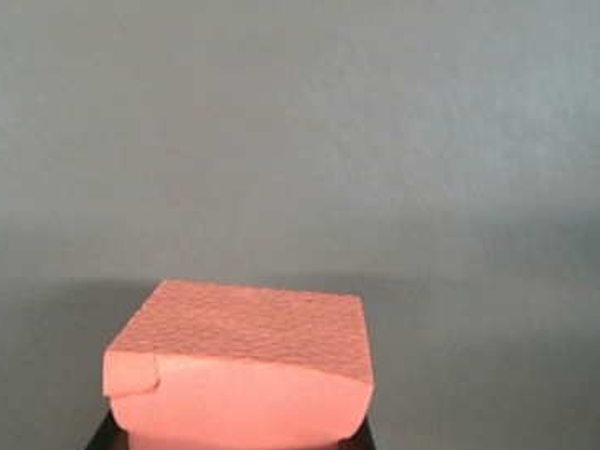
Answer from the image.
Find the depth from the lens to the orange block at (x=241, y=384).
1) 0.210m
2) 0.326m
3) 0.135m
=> 3
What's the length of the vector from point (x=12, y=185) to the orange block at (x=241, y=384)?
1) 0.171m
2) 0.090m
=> 1
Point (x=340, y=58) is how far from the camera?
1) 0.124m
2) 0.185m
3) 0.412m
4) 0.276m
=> 4
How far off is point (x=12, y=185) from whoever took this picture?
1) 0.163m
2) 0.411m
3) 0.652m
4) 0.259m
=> 4
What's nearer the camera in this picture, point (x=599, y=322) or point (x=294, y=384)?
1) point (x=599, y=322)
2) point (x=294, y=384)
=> 2
